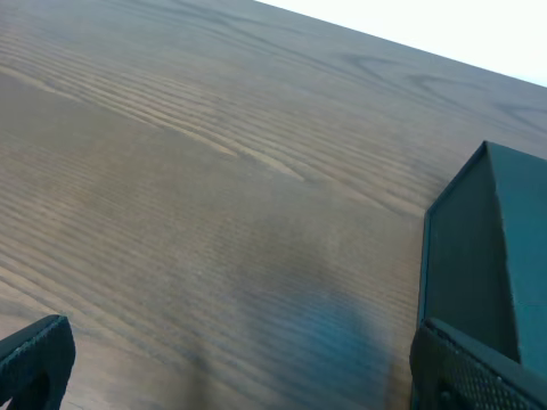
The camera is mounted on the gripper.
Input: What about the teal box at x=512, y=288, within 200 millimeters of the jaw tips? Yes or no?
Output: Yes
